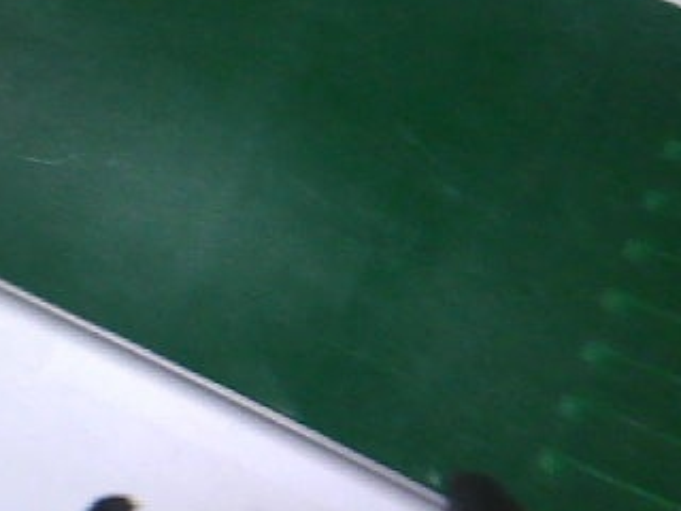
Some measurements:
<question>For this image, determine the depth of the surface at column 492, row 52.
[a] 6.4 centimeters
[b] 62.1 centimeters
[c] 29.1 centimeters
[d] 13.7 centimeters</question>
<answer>c</answer>
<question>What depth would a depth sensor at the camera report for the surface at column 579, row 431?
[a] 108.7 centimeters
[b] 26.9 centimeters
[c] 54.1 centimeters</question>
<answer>b</answer>
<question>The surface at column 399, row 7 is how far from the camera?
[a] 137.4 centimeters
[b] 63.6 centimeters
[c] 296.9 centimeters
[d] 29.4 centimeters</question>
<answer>d</answer>
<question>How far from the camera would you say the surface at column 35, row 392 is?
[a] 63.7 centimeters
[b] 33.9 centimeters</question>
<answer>b</answer>
